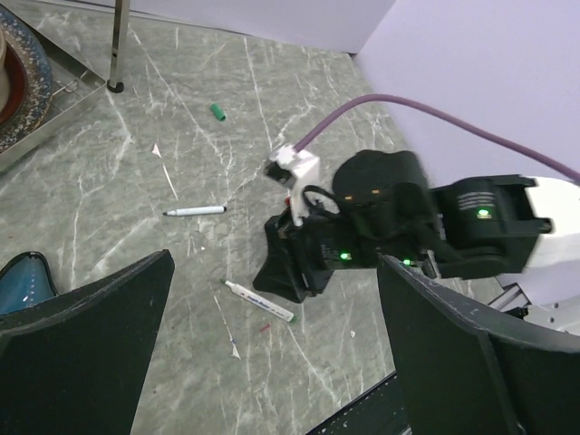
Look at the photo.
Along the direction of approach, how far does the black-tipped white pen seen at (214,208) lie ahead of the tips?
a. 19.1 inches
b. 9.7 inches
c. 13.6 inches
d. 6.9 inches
b
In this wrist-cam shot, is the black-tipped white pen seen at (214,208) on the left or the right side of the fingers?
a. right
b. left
b
